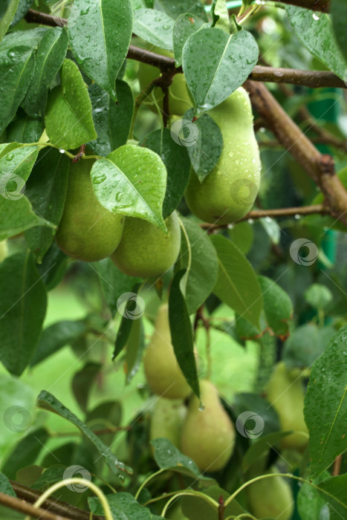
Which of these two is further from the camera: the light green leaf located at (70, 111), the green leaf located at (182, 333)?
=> the green leaf
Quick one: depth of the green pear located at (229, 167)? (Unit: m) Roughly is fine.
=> 0.65 m
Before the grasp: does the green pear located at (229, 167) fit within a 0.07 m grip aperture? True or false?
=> true
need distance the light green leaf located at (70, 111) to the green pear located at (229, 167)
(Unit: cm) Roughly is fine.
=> 13 cm
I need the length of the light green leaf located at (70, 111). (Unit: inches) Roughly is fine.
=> 2 in
